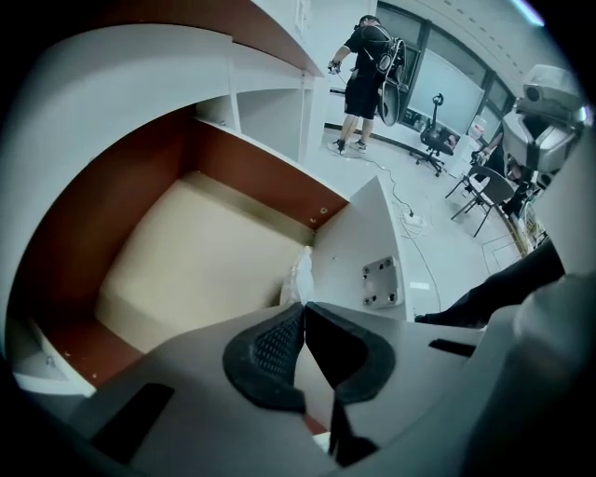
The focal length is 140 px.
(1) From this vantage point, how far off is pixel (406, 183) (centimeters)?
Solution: roughly 122.7 centimeters
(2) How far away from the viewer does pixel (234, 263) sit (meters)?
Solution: roughly 0.192 meters
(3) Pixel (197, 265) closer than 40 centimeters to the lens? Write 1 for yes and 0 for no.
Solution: 1
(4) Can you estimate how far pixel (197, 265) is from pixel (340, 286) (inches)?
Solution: roughly 7.3 inches
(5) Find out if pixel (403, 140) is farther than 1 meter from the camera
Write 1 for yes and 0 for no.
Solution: 1
